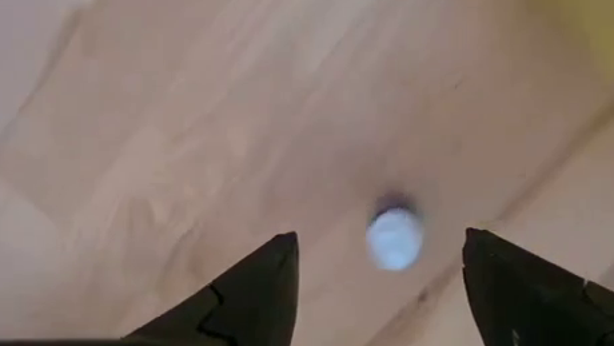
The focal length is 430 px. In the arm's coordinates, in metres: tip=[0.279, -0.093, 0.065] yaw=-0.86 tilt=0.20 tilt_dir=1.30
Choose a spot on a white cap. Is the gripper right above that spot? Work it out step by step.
White cap: at (394, 239)
Where the gripper would land: (381, 177)
Offset right in the image ≈ 0.005 m
Offset up in the image ≈ -0.014 m
Image right, in the arm's axes = (cos(yaw), sin(yaw)) = (cos(-0.86), sin(-0.86)) = (0.652, -0.758)
Image up, in the arm's axes = (-sin(yaw), cos(yaw)) = (0.758, 0.652)
Move = offset right × image right + offset up × image up = 0.005 × (0.652, -0.758) + (-0.014) × (0.758, 0.652) = (-0.007, -0.013) m
Target = tip + move = (0.279, -0.093) + (-0.007, -0.013) = (0.272, -0.106) m
Distance to move = √((-0.007)² + (-0.013)²) = 0.015 m
Lined up (within 0.02 m)? 0.015 < 0.02, so yes
